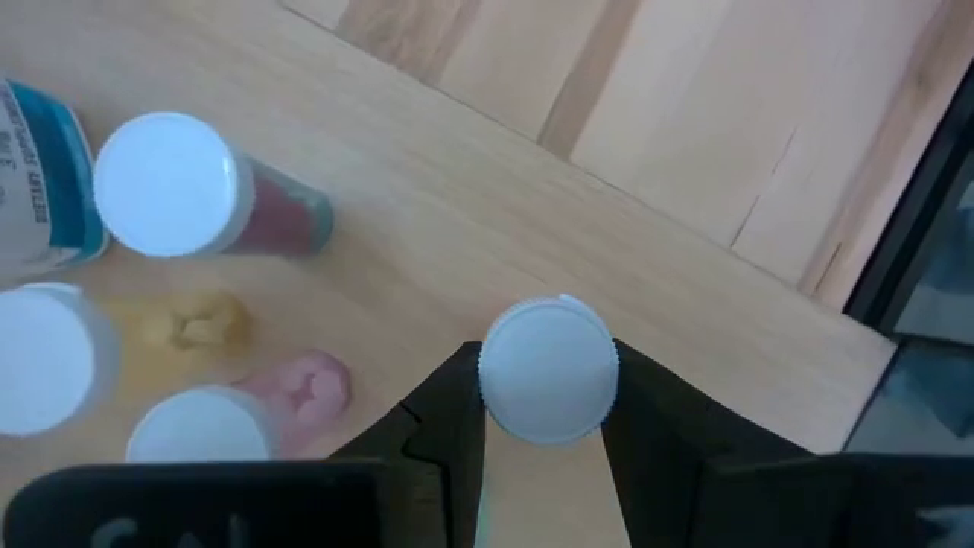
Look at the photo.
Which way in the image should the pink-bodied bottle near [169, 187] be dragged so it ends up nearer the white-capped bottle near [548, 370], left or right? right
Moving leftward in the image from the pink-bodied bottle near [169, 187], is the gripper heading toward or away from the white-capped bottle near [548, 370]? away from
